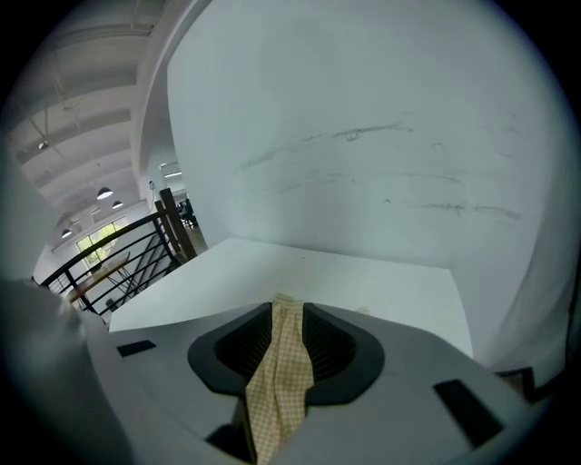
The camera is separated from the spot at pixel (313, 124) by 0.250m.
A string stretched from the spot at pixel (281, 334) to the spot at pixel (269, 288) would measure 0.118m.
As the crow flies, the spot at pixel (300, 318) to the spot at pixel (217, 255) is 0.400m.
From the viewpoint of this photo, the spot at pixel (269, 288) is 0.291m away.
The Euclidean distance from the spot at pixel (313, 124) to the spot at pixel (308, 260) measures 0.323m.
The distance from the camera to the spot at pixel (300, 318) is 0.205m.
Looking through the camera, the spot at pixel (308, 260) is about 0.353m away.
